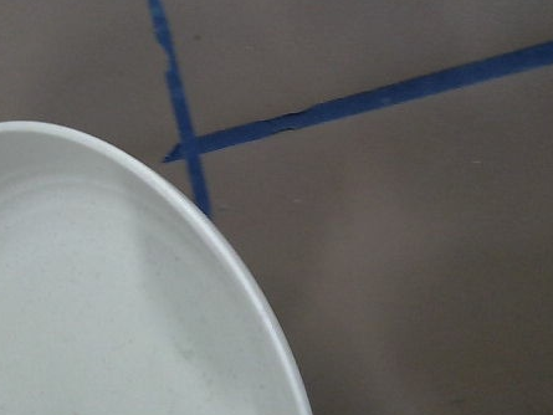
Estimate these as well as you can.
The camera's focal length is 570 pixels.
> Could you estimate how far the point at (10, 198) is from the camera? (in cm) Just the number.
20
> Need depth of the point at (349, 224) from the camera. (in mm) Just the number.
297
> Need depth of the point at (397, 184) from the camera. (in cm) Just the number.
29
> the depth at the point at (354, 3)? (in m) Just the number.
0.28
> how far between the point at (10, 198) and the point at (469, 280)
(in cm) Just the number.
21
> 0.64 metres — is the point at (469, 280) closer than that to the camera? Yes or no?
Yes.
